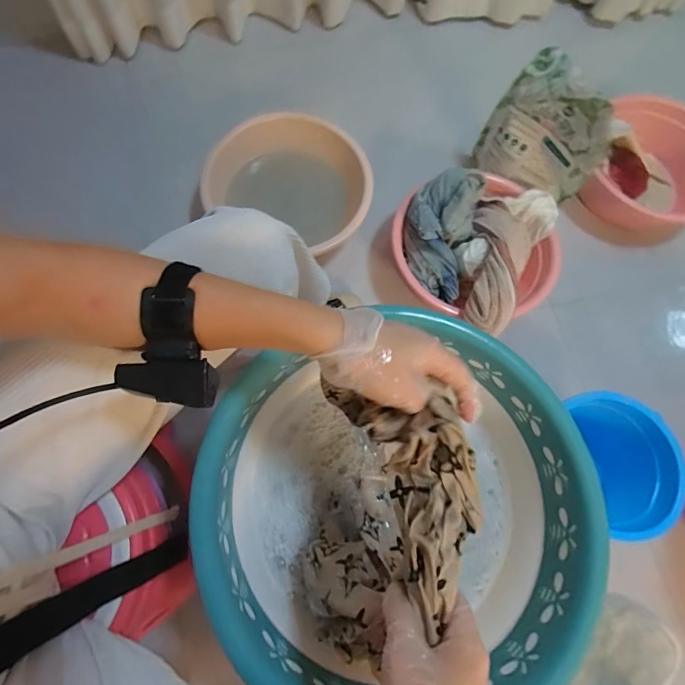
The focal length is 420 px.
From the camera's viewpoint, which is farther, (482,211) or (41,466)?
(482,211)

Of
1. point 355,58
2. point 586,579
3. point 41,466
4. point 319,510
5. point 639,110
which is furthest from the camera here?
point 355,58

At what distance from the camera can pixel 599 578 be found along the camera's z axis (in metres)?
0.404

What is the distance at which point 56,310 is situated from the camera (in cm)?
26.1

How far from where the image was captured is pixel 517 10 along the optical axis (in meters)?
1.085

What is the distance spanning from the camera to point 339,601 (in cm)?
35.8

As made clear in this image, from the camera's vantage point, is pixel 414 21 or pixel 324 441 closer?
pixel 324 441

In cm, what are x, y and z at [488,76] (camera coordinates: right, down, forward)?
(40.2, -74.7, 116.7)

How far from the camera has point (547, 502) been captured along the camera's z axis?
0.460 metres

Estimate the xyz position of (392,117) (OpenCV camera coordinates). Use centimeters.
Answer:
(13.0, -61.5, 111.8)

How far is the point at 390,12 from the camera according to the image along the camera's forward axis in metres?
1.056

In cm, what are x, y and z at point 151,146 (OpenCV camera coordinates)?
(-51.5, -52.5, 104.7)

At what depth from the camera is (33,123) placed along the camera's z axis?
0.944 meters

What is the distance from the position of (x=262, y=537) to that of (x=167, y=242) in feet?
1.058

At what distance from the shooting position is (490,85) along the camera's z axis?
117.9 cm

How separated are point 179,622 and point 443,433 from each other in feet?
1.809

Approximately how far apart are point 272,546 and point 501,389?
11.69 inches

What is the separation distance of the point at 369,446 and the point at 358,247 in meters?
0.816

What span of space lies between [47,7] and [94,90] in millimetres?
169

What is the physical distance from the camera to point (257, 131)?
79.7 cm

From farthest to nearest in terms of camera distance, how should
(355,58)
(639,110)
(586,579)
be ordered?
(355,58) → (639,110) → (586,579)

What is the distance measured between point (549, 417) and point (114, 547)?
481mm

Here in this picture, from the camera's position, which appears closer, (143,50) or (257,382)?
(257,382)
